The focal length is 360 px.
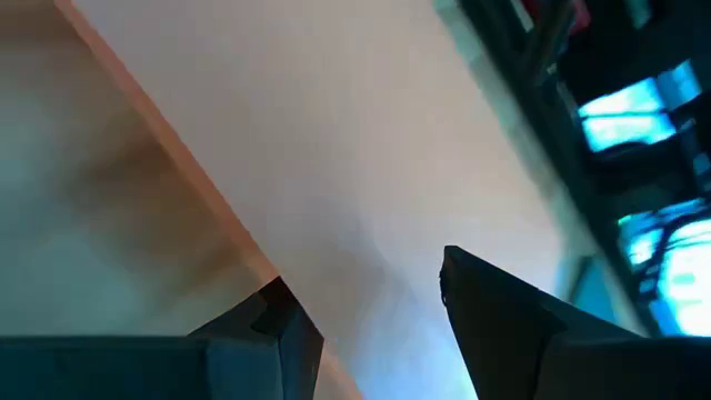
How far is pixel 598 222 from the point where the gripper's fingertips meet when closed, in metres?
0.31

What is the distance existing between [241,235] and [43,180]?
49 mm

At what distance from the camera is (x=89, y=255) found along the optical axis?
3.29 inches

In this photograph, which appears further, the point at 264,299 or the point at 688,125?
the point at 688,125

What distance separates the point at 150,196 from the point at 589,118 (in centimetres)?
36.8

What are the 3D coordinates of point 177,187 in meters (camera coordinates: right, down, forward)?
(-0.050, -0.004, 0.101)

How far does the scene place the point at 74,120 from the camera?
9.0cm

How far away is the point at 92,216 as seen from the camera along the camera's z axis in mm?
86

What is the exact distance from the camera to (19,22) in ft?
0.29

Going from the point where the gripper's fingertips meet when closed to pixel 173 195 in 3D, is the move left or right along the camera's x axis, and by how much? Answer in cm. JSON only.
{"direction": "left", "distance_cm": 6.1}

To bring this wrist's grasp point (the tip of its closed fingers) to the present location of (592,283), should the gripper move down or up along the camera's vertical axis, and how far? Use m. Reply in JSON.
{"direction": "down", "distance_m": 0.049}

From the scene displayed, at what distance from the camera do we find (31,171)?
81 mm

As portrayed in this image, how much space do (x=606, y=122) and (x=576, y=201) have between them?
0.257 feet

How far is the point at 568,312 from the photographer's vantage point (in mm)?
66

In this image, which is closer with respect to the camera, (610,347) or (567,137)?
(610,347)

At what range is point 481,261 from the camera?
0.299 ft

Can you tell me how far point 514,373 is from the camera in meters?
0.07

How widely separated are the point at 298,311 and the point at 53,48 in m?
0.09

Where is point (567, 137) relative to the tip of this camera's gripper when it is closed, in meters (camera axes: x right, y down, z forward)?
(0.178, -0.075, 0.206)

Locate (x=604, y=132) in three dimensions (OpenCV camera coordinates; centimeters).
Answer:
(22.9, -6.3, 32.5)

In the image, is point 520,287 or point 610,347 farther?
point 520,287

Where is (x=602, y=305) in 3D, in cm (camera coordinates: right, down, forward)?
(20.3, 8.4, 29.0)

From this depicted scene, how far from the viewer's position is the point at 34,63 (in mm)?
88

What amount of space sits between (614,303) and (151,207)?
373 millimetres

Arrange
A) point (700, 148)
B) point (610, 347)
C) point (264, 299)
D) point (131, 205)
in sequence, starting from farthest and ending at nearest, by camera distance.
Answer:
point (700, 148)
point (131, 205)
point (264, 299)
point (610, 347)

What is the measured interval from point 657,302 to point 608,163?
15.1 centimetres

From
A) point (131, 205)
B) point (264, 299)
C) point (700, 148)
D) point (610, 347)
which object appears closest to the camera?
point (610, 347)
